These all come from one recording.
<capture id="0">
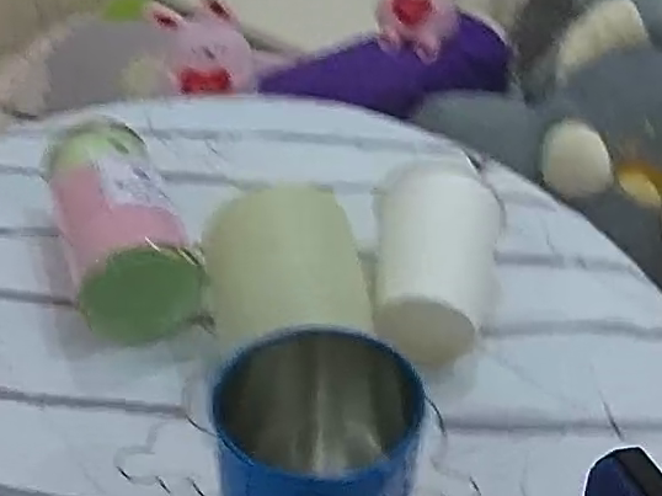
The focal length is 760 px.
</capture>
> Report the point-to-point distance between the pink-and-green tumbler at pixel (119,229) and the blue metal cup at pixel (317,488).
approx. 20.1 centimeters
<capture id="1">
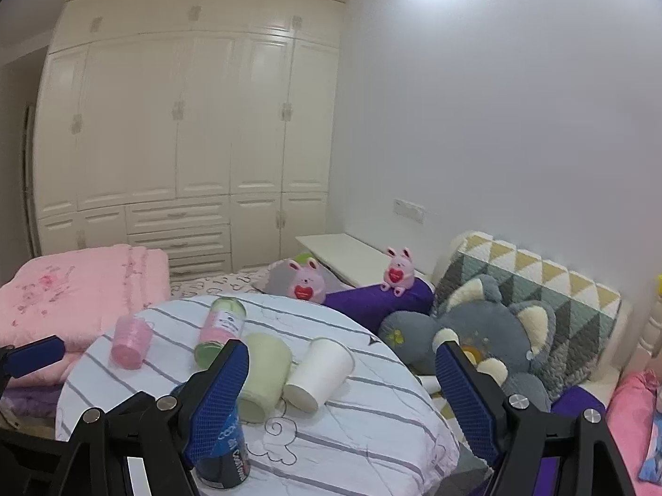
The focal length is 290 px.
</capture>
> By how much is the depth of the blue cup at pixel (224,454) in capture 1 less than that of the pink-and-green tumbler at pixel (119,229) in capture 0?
16.7 centimeters
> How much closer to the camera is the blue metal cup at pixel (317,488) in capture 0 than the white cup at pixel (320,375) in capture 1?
13.9 centimeters
